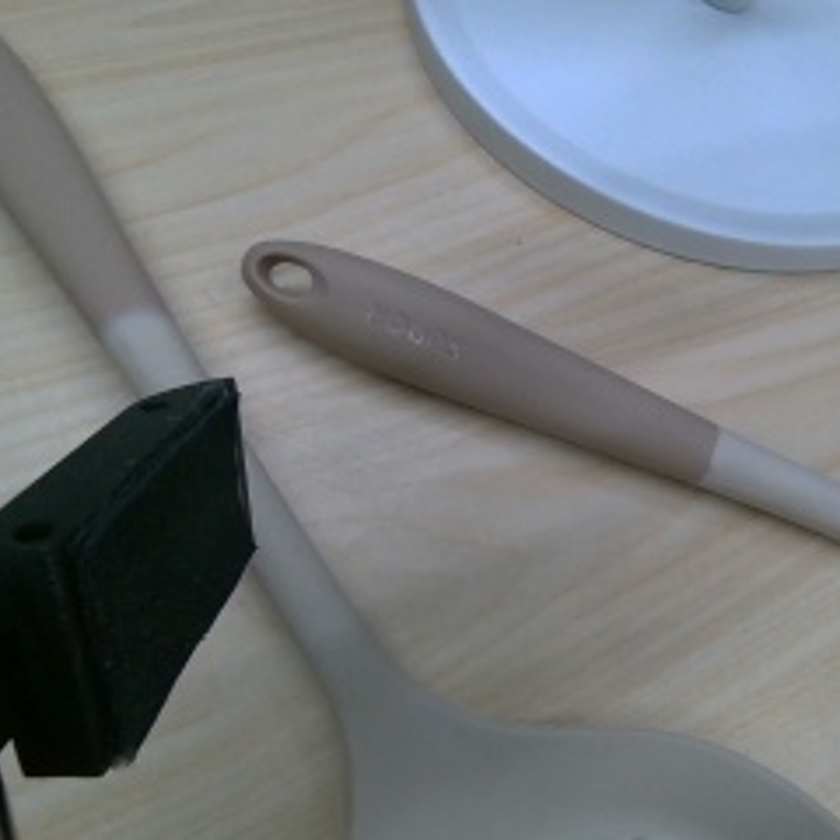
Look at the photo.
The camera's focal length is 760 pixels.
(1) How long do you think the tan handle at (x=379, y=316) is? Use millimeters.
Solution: 116
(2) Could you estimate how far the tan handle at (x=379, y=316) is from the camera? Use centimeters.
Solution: 17.2
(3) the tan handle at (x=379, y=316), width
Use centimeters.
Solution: 2.1
